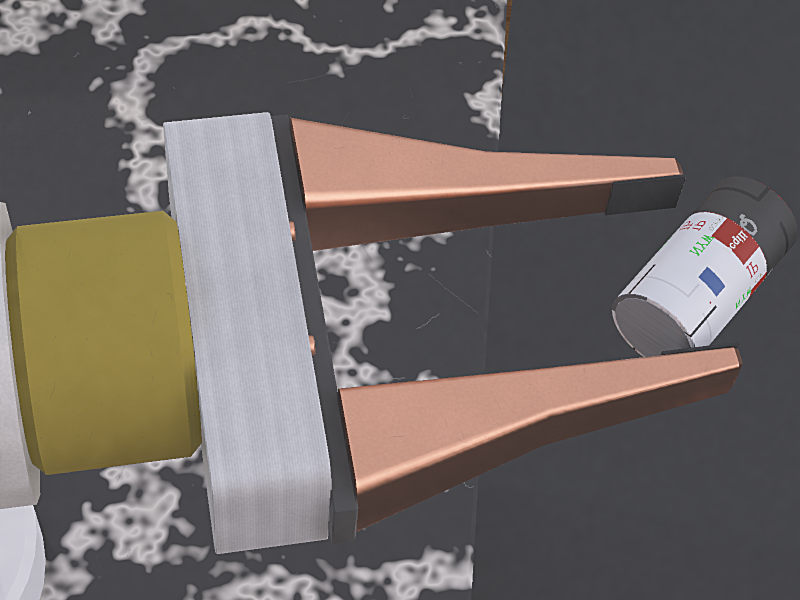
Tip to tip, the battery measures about 0.055 meters.
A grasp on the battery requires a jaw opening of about 0.026 meters.
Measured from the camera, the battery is 0.460 meters away.
